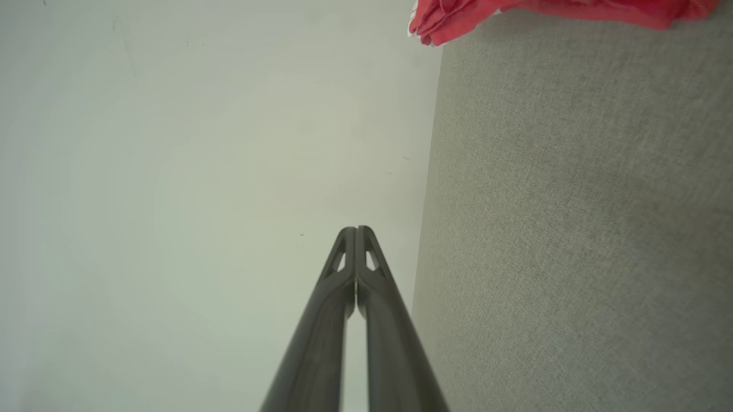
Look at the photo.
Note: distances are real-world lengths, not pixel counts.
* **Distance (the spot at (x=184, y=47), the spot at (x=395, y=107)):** 37.1 centimetres.
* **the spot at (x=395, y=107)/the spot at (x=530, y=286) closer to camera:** The spot at (x=530, y=286).
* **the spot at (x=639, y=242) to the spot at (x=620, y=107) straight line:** 6.4 centimetres.
